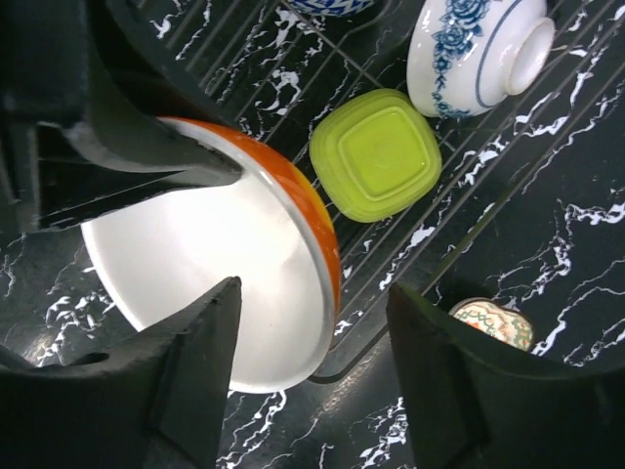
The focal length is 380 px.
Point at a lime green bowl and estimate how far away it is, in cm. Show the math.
Location: (374, 149)
Endpoints: (322, 186), (427, 126)
Size in the image = √((427 - 322)² + (186 - 126)²) = 121 px
Actual size ≈ 9.5 cm
Depth = focal length · actual size / size in the image = 380 · 9.5 / 121 = 29.8 cm
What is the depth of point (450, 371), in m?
0.07
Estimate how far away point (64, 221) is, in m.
0.12
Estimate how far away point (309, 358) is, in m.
0.14
